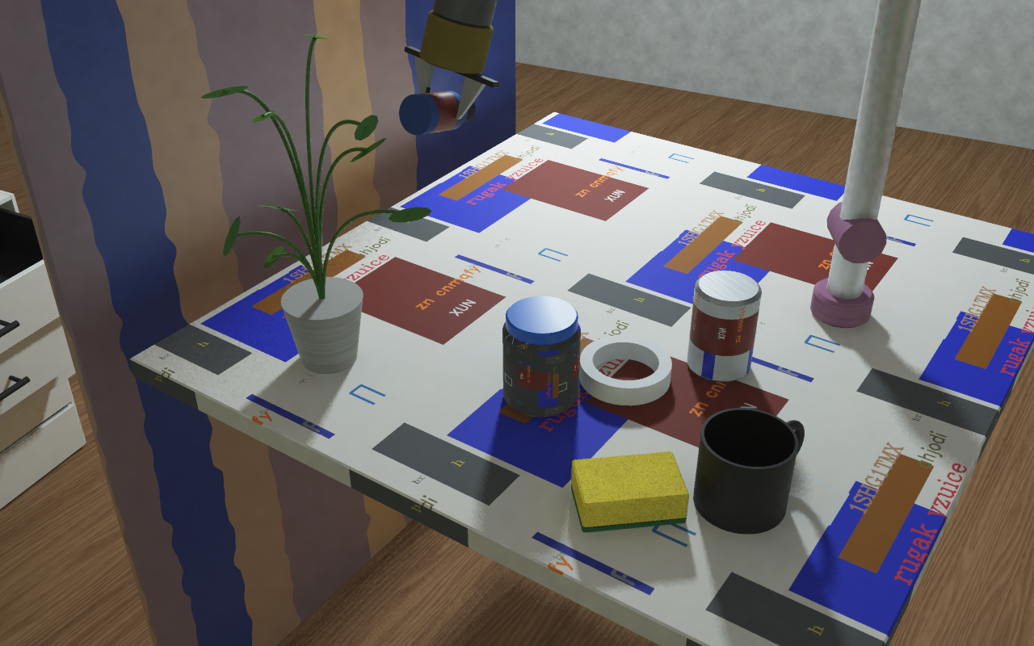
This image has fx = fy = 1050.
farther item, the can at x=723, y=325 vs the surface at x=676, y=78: the surface at x=676, y=78
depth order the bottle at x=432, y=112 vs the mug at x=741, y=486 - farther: the bottle
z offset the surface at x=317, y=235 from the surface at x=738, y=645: 257 mm
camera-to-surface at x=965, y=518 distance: 2119 mm
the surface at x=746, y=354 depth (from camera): 1194 mm
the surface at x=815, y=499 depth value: 1047 mm
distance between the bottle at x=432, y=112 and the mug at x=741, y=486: 512 mm
